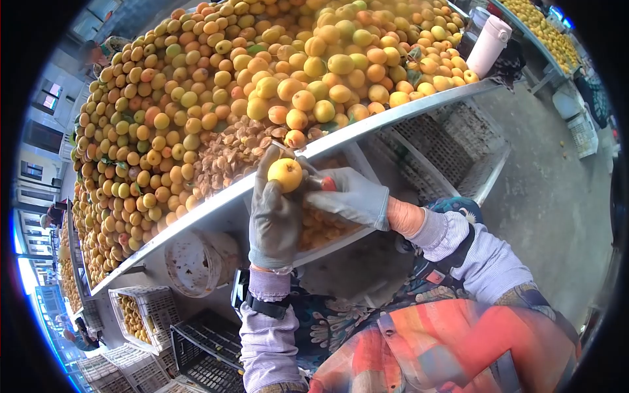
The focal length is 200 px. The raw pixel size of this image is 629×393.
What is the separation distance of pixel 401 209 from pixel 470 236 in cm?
11.9

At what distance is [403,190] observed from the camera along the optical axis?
78.0 cm

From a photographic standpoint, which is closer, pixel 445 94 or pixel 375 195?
pixel 375 195

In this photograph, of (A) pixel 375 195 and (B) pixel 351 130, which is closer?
(A) pixel 375 195

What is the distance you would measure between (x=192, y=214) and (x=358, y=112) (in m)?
0.394

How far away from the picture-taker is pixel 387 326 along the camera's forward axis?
251mm

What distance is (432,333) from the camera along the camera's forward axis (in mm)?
209

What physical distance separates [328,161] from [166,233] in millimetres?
592

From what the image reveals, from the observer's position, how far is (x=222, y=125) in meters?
0.403

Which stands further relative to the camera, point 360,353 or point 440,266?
point 440,266

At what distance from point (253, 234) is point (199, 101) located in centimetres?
37.3

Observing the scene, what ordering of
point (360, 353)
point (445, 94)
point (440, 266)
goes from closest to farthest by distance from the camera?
point (360, 353) → point (440, 266) → point (445, 94)

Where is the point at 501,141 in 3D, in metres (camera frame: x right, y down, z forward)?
(0.651, -0.219, 0.474)

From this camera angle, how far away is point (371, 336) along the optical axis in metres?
0.236

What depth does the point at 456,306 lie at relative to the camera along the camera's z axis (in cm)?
20.4

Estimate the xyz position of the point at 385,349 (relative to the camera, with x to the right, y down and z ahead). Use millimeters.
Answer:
(91, 206, 215)

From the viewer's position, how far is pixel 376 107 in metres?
0.352

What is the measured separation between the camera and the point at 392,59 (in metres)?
0.319

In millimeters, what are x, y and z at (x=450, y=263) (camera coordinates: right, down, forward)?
(199, 92, 251)

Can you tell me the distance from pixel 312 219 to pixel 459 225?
1.686 feet

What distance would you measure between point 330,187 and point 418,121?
0.746 metres

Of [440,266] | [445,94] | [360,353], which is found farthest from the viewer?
[445,94]

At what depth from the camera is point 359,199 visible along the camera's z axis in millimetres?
245
